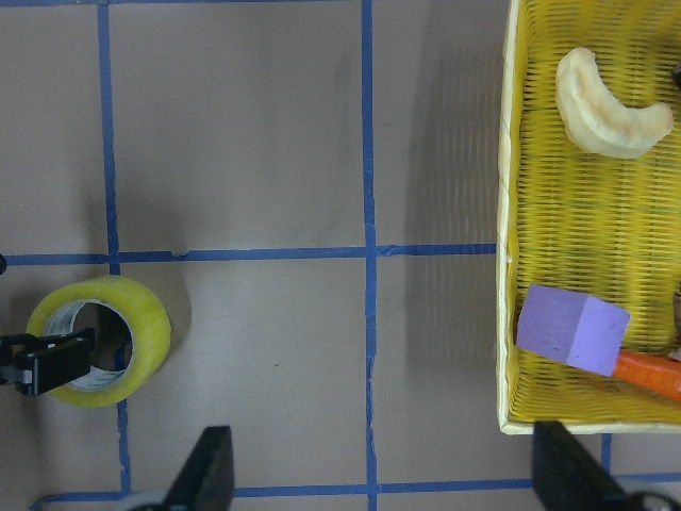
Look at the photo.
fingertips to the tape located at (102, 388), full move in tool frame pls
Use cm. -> left by 22.8 cm, down by 8.7 cm, forward by 26.8 cm
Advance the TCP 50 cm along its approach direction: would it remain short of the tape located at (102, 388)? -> no
